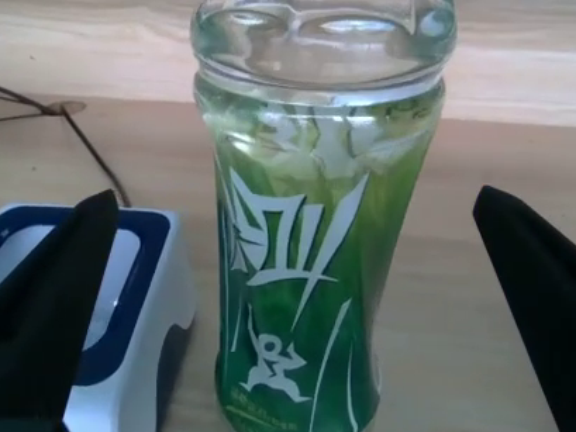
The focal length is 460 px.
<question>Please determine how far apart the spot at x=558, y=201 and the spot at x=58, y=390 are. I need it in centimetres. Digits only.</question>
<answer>37.2</answer>
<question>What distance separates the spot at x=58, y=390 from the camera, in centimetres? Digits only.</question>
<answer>8.2</answer>
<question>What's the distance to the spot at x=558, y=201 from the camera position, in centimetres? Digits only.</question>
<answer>36.0</answer>
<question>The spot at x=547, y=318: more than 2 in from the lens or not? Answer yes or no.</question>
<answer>yes</answer>
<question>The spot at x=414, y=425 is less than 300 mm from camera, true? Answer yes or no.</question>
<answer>yes</answer>
